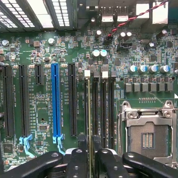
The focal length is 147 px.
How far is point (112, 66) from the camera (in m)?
0.19
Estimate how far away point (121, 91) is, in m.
0.19
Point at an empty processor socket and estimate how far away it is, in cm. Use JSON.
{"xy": [147, 137], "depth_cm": 18.9}
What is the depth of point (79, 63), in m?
0.19
